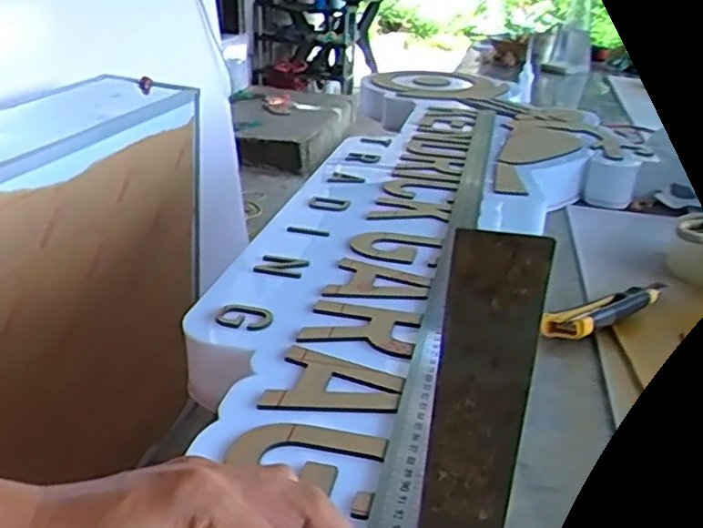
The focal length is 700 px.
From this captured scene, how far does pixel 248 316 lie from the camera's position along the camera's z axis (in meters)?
0.518

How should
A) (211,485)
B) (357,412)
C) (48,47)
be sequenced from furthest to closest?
1. (48,47)
2. (357,412)
3. (211,485)

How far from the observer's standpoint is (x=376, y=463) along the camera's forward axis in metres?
0.380

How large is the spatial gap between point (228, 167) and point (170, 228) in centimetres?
112.5

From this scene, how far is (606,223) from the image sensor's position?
36.05 inches

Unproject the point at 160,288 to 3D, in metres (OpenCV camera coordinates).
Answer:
(-0.328, 0.041, 1.210)

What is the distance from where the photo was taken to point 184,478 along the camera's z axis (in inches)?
10.48

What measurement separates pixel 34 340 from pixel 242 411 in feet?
2.321

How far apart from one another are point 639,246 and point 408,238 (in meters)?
0.349

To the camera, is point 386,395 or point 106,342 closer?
point 386,395

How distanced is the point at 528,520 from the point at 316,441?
147mm

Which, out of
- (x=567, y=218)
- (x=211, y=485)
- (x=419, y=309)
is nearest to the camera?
(x=211, y=485)

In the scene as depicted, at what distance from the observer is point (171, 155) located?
1.288 metres

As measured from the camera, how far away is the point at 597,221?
3.029 ft

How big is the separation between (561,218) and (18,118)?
89.2 centimetres

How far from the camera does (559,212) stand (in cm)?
95.7

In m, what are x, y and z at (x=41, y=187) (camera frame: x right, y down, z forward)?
(-0.449, -0.111, 1.020)

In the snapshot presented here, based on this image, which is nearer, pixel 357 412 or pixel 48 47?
pixel 357 412

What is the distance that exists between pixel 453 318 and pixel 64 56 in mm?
1744

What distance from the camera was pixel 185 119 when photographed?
137.3cm

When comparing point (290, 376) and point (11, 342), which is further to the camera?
point (11, 342)

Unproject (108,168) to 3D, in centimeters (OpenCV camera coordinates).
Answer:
(-39.8, -15.6, 115.7)

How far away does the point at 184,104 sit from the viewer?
138.9cm
